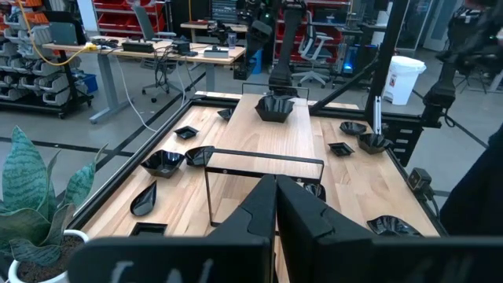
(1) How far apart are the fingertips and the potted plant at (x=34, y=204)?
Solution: 0.380 m.
